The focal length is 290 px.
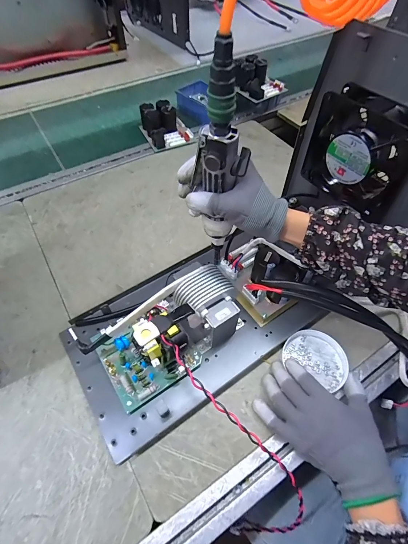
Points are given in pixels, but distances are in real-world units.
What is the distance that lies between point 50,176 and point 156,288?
39.7 centimetres

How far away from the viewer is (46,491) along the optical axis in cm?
32.6

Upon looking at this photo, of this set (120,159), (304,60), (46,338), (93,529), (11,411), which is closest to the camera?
(93,529)

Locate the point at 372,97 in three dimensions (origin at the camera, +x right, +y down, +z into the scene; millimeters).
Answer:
(196, -202, 337)

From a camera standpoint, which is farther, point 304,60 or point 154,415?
point 304,60

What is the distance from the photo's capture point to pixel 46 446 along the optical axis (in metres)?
0.349

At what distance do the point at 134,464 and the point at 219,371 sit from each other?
14.6 centimetres

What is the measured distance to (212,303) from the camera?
0.377 meters

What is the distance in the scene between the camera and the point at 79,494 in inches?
12.72

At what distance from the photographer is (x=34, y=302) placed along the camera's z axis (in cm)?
46.1

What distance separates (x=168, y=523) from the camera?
1.014 feet

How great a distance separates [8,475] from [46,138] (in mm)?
711

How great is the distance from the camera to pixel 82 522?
0.309m

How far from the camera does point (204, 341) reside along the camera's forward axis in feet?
1.354

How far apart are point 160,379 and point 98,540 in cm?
16.7

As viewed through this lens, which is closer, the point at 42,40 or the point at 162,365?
the point at 162,365

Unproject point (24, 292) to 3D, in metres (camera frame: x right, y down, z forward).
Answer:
(-0.289, 0.033, 0.469)

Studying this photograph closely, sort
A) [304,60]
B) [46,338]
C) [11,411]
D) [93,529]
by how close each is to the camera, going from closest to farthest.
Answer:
[93,529] < [11,411] < [46,338] < [304,60]

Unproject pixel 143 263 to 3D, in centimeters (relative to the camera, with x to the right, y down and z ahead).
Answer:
(-10.6, -1.5, 50.4)

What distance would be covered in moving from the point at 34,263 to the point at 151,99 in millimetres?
591

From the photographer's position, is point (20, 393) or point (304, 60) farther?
point (304, 60)

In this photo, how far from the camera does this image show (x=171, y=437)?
1.163 ft

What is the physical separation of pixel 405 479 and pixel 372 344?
6.43 inches
